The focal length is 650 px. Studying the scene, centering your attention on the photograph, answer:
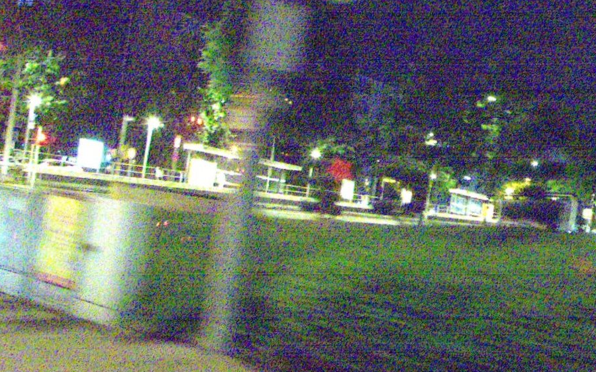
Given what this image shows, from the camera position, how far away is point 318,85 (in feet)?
99.9

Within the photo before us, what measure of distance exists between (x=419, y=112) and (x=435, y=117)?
3.57 ft

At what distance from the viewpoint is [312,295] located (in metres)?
5.13

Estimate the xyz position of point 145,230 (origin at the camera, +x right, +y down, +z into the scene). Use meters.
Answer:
(-1.44, 0.43, 6.79)

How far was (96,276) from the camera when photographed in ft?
22.3

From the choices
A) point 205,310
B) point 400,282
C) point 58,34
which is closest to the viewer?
point 400,282

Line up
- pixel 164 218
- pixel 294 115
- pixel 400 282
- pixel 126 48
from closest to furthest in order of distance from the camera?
pixel 400 282 < pixel 164 218 < pixel 294 115 < pixel 126 48

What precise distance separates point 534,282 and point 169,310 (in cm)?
397

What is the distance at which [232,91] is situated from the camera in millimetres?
31015

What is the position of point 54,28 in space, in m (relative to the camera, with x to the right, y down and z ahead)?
(-19.33, -12.27, 59.75)

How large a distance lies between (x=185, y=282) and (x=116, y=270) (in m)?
1.83

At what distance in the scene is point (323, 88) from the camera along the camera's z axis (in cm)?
3034

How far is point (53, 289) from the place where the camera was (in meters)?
7.24

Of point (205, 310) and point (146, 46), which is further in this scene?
point (146, 46)

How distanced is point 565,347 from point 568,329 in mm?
182

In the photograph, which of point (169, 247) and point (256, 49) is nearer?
point (256, 49)

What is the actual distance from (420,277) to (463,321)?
49 cm

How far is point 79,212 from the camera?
7048 millimetres

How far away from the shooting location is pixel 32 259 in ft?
25.4

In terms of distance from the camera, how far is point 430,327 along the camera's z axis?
4.67m

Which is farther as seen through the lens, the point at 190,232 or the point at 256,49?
the point at 190,232

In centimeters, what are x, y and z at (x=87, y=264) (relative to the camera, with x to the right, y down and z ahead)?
(-200, 76, 691)

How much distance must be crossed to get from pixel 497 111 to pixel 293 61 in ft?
140
